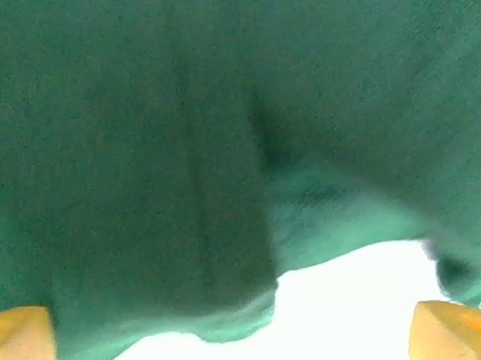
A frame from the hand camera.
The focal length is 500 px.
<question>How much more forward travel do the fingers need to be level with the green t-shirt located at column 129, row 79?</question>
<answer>0.022 metres</answer>
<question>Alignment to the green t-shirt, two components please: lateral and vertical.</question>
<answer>Left 0.019 metres / up 0.041 metres</answer>
